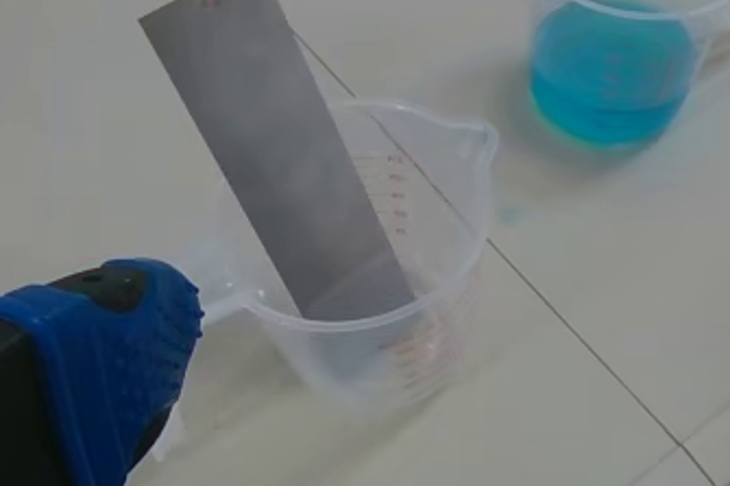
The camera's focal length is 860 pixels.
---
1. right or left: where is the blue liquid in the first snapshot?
right
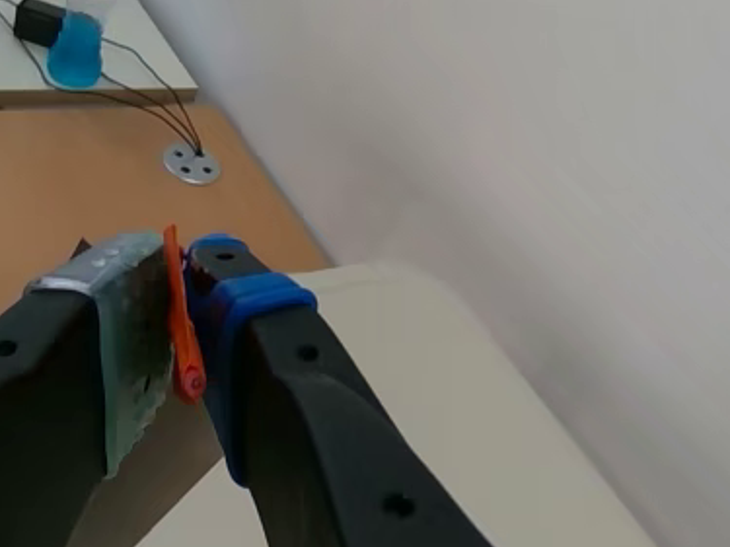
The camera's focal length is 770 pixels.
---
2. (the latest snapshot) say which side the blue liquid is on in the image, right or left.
left
